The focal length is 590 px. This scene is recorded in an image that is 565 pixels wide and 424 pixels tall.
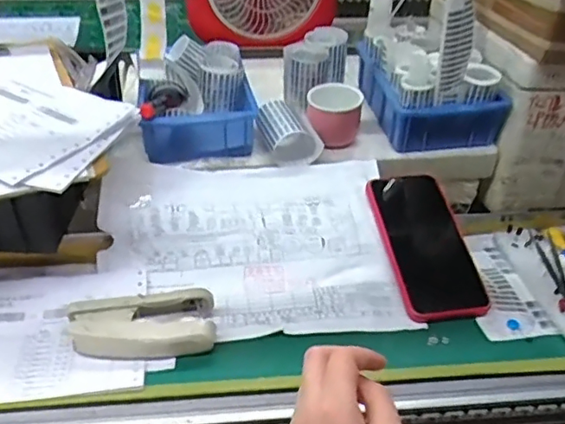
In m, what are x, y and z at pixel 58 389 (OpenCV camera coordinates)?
(-0.169, 0.134, 0.437)

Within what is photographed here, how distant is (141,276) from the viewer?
541 mm

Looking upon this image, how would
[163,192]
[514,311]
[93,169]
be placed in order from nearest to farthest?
[93,169], [514,311], [163,192]

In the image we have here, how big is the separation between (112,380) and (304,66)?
418mm

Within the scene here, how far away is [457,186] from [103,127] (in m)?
0.419

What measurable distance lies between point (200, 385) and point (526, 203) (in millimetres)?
474

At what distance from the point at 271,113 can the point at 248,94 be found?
0.110ft

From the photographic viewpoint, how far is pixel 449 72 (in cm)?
63.4

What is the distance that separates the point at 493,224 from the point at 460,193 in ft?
0.338

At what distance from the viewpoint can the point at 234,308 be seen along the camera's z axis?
0.525 m

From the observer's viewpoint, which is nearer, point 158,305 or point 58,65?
point 158,305

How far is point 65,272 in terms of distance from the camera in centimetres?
54.7

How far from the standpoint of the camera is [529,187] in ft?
2.333

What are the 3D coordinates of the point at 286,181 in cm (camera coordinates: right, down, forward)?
(0.4, -3.2, 61.9)

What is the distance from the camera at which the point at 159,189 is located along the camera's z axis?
0.594m

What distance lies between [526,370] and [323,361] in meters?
0.207

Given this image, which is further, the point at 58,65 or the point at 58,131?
the point at 58,65

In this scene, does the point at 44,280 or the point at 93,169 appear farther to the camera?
the point at 44,280

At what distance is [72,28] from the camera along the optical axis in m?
1.032

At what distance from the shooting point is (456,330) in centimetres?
51.7

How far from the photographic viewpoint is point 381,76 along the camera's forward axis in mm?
705

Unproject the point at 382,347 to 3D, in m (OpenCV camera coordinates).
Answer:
(0.083, 0.114, 0.494)

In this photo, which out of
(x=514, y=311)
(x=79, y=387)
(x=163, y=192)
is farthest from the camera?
(x=163, y=192)
